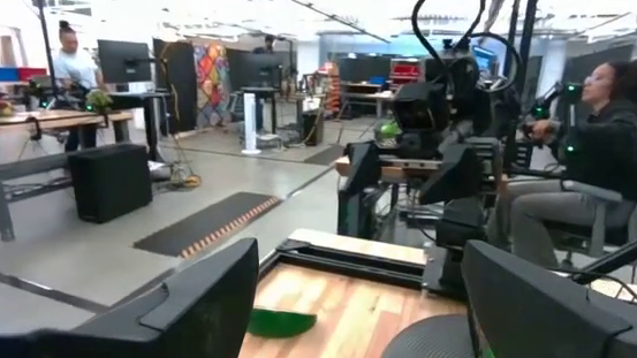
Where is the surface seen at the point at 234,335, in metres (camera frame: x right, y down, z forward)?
(-0.019, 0.036, 0.086)

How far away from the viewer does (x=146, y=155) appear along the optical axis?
3597 millimetres

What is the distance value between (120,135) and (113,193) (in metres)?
0.958

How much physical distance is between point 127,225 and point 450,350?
3.228 meters

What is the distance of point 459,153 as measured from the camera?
402 mm

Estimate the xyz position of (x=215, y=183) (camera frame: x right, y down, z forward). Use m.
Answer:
(-1.196, 0.057, 4.431)

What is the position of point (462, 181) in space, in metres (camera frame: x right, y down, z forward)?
(0.158, 0.003, 0.401)

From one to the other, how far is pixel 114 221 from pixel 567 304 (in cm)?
371.2

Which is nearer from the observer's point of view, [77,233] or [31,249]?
[31,249]

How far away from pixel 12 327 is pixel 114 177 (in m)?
1.560

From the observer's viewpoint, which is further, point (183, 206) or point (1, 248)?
point (183, 206)

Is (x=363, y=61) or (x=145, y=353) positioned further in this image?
(x=363, y=61)

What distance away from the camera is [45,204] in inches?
144.65

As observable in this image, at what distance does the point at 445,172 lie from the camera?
39.1 centimetres

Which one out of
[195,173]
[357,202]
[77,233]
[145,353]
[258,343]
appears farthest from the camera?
[195,173]

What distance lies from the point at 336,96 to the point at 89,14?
337.4 cm

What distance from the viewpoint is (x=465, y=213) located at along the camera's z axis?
64.5cm

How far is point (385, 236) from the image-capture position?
8.484 feet

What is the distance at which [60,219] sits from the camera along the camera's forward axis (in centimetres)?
332.8

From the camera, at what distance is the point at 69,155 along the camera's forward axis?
3.121 m

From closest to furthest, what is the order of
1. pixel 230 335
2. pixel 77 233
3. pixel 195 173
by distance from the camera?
pixel 230 335 → pixel 77 233 → pixel 195 173

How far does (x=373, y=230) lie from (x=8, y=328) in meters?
2.052

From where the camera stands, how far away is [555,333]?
0.067 metres
